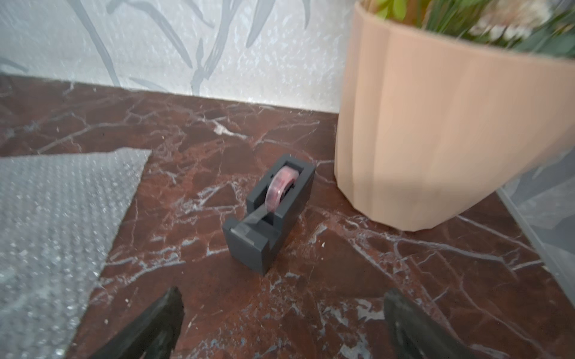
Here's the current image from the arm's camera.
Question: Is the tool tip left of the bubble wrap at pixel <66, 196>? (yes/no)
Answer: no

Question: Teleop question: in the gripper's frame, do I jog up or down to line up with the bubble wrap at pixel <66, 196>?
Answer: down

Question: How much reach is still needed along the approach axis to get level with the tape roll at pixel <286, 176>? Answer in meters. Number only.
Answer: 0.126

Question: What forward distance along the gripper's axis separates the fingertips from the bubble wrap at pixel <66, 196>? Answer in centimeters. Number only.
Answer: 16.1

